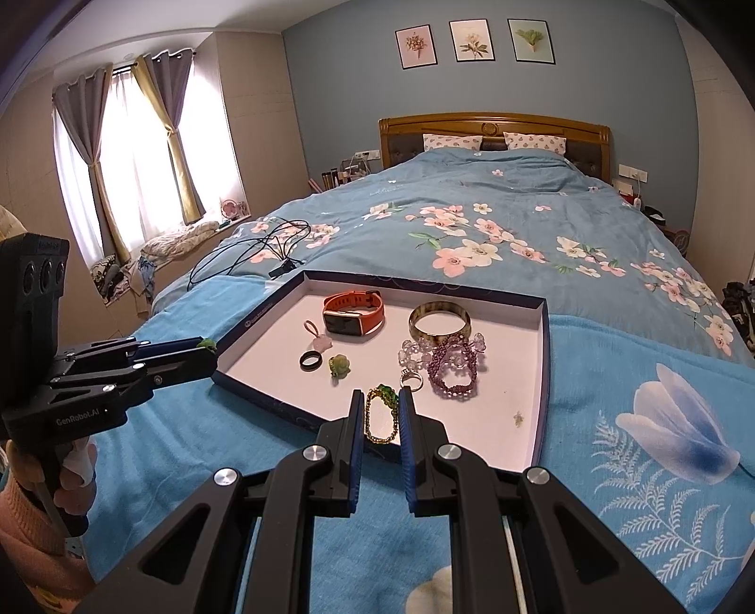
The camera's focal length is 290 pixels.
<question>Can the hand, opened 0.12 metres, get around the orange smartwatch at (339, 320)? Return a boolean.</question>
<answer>True</answer>
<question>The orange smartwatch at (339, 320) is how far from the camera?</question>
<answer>0.289 metres</answer>
